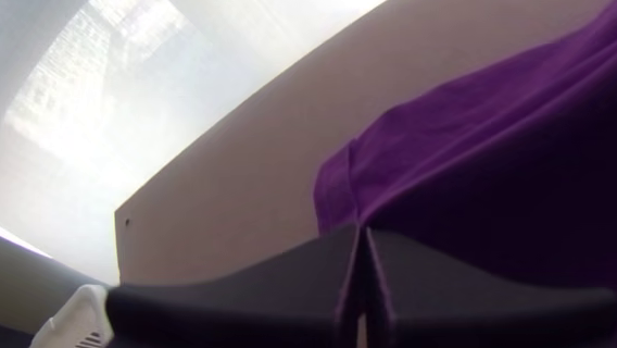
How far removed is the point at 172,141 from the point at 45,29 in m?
0.233

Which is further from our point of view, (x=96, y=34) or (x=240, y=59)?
(x=240, y=59)

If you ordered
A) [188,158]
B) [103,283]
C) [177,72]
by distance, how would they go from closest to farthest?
[188,158] < [177,72] < [103,283]

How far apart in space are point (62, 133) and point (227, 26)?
271 millimetres

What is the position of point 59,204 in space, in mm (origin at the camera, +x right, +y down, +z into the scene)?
(-411, 61, 516)

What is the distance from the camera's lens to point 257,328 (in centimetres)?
4.1

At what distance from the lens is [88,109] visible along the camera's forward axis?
41.8 cm

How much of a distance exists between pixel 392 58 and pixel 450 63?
43 mm

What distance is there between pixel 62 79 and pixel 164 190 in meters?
0.219

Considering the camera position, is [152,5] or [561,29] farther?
[152,5]

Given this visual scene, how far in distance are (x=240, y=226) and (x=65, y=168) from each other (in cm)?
38.1

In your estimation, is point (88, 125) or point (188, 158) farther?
point (88, 125)

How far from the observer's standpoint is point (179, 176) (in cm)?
31.7

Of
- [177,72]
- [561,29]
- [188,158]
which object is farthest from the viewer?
[177,72]

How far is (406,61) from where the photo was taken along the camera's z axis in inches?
9.39

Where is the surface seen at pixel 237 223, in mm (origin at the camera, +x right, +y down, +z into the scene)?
(-50, 35, 259)

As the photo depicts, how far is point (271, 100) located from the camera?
293mm

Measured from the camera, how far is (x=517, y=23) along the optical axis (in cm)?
20.3

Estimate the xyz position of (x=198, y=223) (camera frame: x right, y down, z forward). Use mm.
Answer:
(-86, 39, 280)

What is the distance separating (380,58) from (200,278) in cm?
20.4

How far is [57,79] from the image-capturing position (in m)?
0.372

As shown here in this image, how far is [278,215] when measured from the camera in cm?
24.3

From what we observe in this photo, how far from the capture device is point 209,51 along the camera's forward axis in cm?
41.9
